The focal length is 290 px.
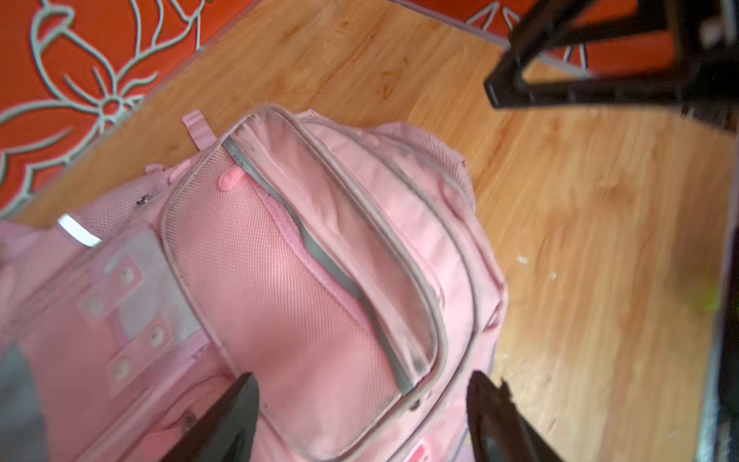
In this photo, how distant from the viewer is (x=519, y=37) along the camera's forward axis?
12.2 centimetres

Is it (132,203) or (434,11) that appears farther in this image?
(434,11)

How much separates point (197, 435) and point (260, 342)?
137 millimetres

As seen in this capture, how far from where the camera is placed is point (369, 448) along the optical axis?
0.178m

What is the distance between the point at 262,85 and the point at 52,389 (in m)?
0.377

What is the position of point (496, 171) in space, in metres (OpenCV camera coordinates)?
(0.157, -0.070, 0.359)

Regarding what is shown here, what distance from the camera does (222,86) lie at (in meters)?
0.406

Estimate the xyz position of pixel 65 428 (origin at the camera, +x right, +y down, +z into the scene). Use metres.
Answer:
(-0.223, 0.135, 0.207)

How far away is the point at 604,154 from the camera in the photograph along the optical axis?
37.0cm

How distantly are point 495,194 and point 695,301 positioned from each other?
21.9 cm

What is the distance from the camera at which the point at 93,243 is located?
26.3 cm

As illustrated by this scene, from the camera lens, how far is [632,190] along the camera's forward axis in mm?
351

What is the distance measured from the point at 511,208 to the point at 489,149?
0.264 ft

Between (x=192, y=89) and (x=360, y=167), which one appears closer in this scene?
(x=360, y=167)

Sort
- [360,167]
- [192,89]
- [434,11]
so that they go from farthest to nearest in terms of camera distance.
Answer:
1. [434,11]
2. [192,89]
3. [360,167]

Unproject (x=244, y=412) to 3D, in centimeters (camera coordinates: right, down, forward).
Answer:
(-3.8, 5.1, 8.6)

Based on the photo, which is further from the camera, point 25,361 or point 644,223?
point 644,223

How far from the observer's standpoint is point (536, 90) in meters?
0.127

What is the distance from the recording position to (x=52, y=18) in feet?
1.001

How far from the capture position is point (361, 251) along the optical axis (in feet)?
0.639

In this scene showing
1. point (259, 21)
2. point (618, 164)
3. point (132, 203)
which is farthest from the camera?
point (259, 21)

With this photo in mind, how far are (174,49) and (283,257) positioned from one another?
1.398 ft

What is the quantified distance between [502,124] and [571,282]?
0.202 meters
